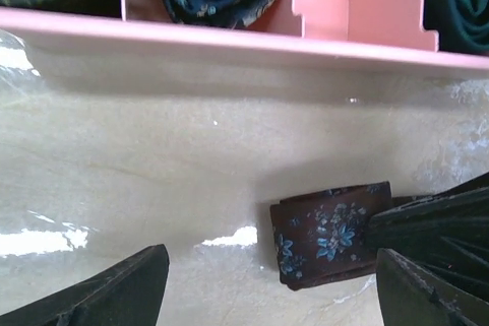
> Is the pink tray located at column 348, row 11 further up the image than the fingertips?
yes
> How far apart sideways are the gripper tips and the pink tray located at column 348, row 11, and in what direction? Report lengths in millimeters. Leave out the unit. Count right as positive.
41
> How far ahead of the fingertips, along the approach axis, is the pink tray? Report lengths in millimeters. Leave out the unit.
146
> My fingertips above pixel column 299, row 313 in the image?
yes
